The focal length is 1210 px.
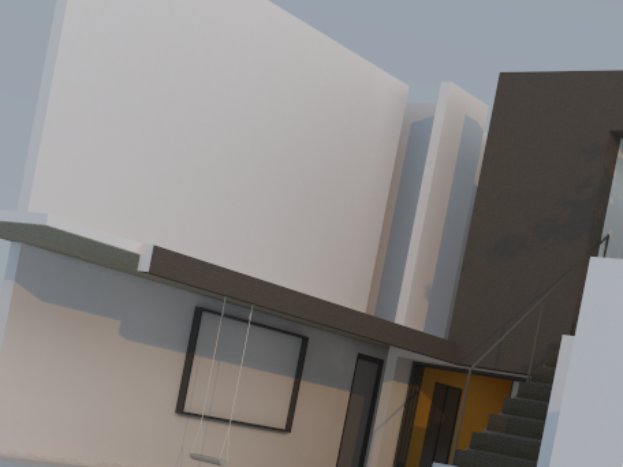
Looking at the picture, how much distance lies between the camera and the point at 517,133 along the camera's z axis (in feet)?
50.8

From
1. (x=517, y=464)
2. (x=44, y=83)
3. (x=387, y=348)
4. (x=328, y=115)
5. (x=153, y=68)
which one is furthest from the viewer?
(x=387, y=348)

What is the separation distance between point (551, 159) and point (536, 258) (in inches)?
49.0

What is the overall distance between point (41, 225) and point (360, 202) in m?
6.55

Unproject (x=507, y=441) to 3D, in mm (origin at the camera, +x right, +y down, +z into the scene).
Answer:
(2048, 2154, 12479)

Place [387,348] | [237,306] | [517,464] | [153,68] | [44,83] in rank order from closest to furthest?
[517,464] < [44,83] < [153,68] < [237,306] < [387,348]

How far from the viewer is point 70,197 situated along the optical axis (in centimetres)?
1329

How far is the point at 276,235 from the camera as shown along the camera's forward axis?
1560 centimetres

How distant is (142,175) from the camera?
14.0m

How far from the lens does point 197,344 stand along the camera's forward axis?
577 inches

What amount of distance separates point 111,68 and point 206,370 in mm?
3608

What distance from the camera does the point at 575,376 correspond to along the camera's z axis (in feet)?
23.6

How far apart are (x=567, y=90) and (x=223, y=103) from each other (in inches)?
164

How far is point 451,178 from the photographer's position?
16921mm

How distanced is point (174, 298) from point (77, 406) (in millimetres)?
1773

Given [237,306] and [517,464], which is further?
[237,306]

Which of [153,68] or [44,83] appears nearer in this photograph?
[44,83]

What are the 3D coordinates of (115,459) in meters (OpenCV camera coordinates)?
(-2.23, 2.55, 13.81)

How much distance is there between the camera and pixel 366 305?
17.0m

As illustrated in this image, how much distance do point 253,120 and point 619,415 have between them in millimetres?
8975

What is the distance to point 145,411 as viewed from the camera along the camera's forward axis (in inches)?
556

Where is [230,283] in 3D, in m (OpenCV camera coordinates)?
(-0.81, 0.50, 12.31)

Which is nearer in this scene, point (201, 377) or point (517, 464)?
point (517, 464)
